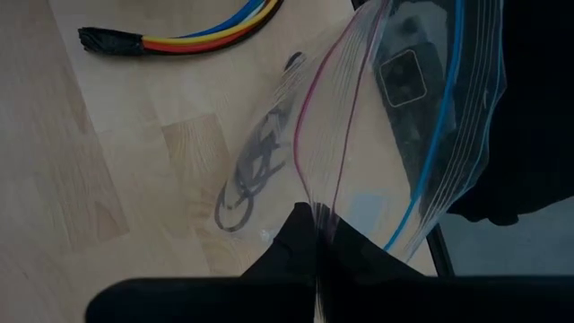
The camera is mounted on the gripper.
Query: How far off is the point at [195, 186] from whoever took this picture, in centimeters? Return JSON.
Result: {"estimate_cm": 22.4}
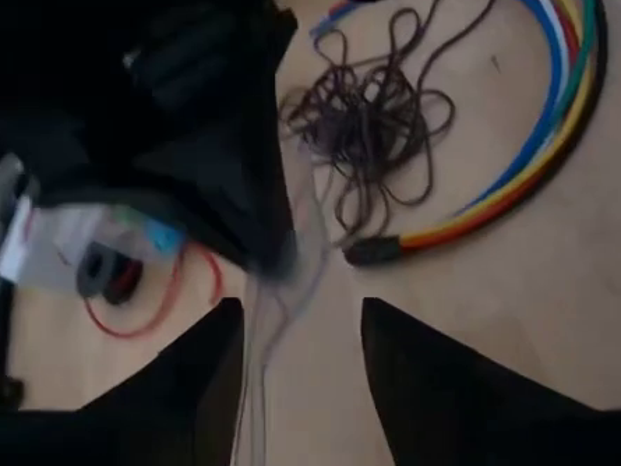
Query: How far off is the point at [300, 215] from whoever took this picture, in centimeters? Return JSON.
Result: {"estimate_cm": 35.1}
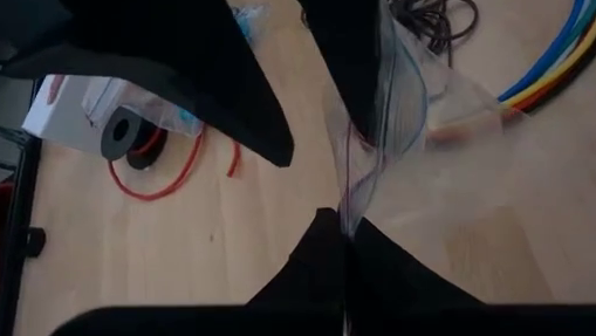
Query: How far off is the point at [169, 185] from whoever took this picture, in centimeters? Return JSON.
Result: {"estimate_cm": 39.1}
